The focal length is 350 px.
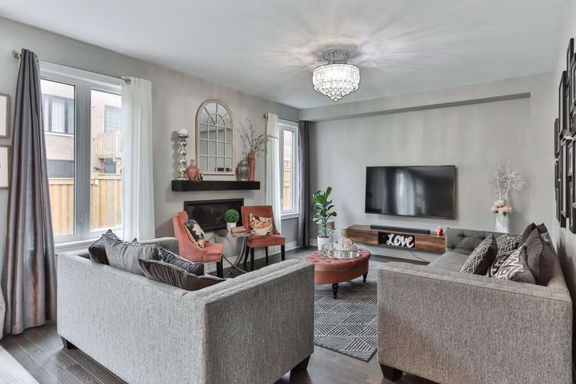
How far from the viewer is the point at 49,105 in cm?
331

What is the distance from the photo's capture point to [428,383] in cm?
221

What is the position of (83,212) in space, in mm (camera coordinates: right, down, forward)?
(-2075, 211, 3550)

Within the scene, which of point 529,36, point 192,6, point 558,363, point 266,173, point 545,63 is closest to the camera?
point 558,363

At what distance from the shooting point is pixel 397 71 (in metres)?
4.27

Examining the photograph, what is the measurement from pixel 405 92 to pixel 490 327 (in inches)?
165

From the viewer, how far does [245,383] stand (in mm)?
1814

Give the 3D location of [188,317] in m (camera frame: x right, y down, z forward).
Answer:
(-0.46, 0.58, 1.64)

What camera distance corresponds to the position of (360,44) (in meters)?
3.46

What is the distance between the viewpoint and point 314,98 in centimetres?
565

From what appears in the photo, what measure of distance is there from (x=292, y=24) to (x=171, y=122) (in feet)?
6.84

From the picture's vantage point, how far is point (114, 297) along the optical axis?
2.04m

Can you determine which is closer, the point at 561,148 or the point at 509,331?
the point at 509,331

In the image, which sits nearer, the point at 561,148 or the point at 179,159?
the point at 561,148

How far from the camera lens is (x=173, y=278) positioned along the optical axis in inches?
72.4

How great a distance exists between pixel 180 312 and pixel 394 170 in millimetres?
4754

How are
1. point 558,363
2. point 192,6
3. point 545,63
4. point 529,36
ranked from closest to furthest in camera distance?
point 558,363 → point 192,6 → point 529,36 → point 545,63

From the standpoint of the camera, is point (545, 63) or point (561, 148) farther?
point (545, 63)

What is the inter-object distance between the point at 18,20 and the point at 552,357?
4409mm

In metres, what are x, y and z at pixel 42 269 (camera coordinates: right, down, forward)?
(-2.14, 0.67, 3.04)

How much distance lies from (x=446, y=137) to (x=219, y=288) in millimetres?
4728

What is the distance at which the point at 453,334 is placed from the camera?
6.32ft

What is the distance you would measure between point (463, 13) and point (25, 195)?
12.9ft
